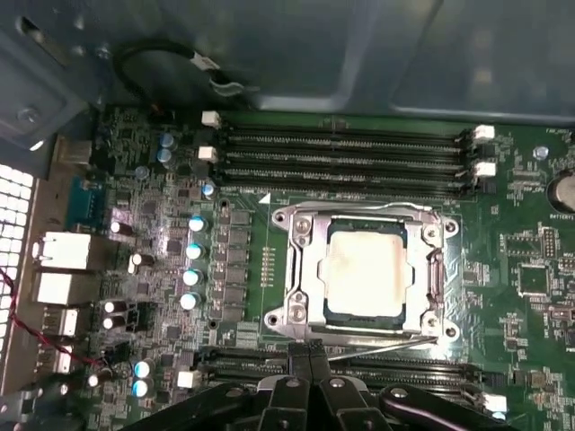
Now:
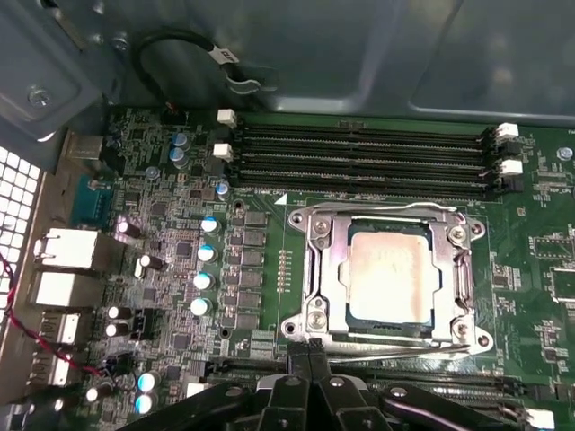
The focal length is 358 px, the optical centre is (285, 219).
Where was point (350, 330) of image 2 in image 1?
[328, 323]
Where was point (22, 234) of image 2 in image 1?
[20, 240]
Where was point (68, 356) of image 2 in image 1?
[69, 349]
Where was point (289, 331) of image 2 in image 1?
[272, 323]
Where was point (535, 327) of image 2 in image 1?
[499, 319]
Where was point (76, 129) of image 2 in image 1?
[66, 133]
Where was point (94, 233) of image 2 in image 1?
[88, 236]
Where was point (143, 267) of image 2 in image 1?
[135, 265]
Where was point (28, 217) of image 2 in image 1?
[24, 223]
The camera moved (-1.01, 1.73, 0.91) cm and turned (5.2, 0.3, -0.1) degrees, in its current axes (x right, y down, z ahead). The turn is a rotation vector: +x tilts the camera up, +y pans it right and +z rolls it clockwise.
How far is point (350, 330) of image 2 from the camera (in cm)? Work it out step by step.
Same point in image 1: (328, 323)
Lens distortion: small
Corrected for the turn = (328, 323) rotated by (-5.2, -0.3, 0.1) degrees = (327, 359)
Disparity in y = 359 − 330 = 29 px
Pixels from centre = 359 − 219 = 140 px
Depth = (focal length × move down − pixels from centre × move ahead) ÷ disparity = (358 × 1.73 − 140 × 0.91) ÷ 29 = (619.34 − 127.4) ÷ 29 = 491.94 ÷ 29 = 17.0 cm
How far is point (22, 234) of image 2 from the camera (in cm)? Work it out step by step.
Same point in image 1: (20, 240)
Lens distortion: small
Corrected for the turn = (20, 240) rotated by (-5.2, -0.3, 0.1) degrees = (14, 273)
Disparity in y = 273 − 234 = 39 px
Pixels from centre = 273 − 219 = 54 px
Depth = (focal length × move down − pixels from centre × move ahead) ÷ disparity = (358 × 1.73 − 54 × 0.91) ÷ 39 = (619.34 − 49.14) ÷ 39 = 570.2 ÷ 39 = 14.6 cm
